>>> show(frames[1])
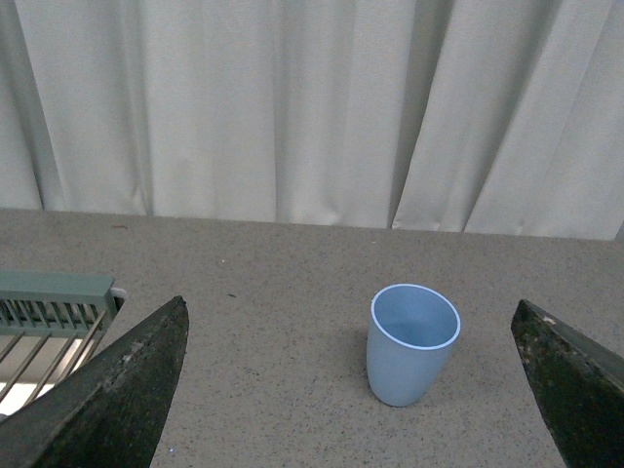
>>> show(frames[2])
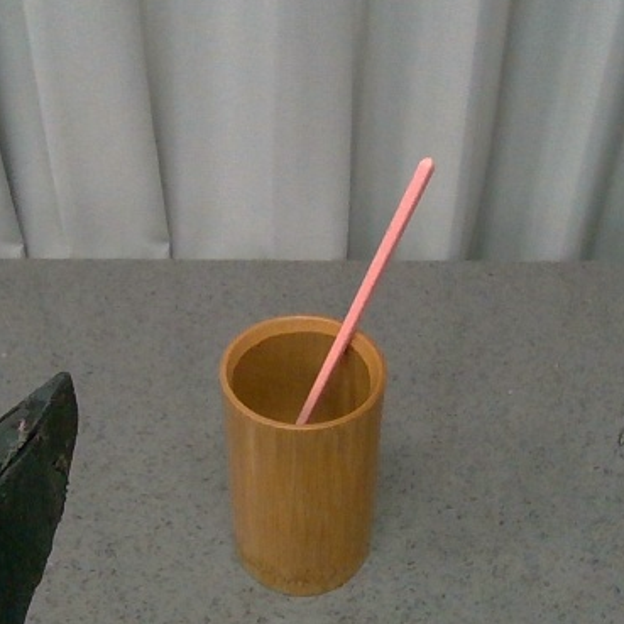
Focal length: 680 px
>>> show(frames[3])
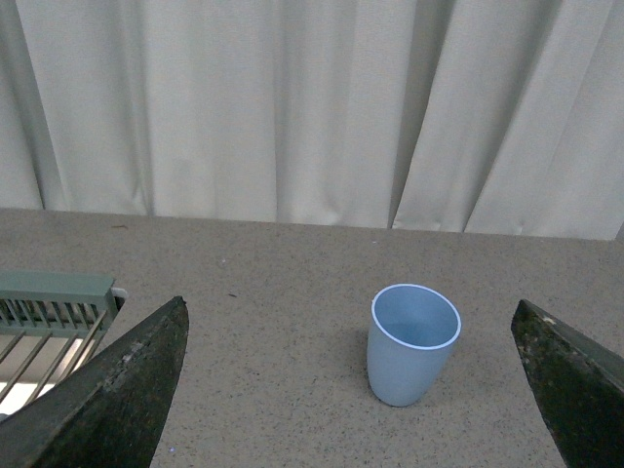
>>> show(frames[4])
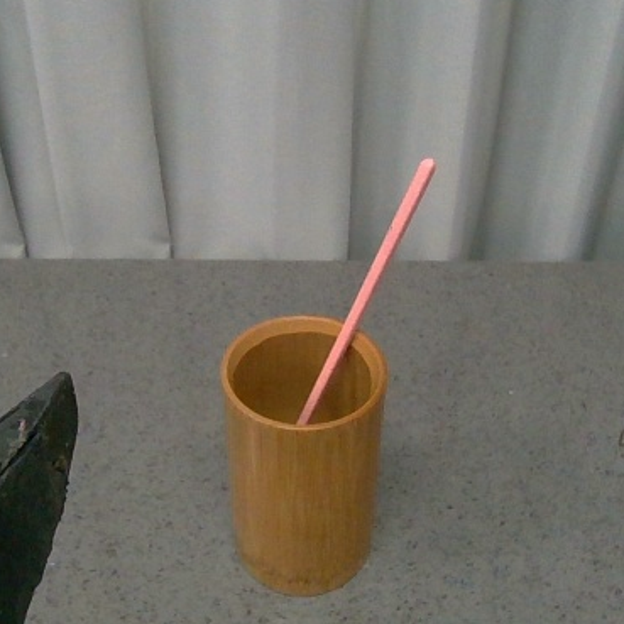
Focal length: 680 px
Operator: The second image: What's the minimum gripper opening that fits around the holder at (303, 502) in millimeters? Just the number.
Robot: 72
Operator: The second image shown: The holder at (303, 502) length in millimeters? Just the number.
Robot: 147
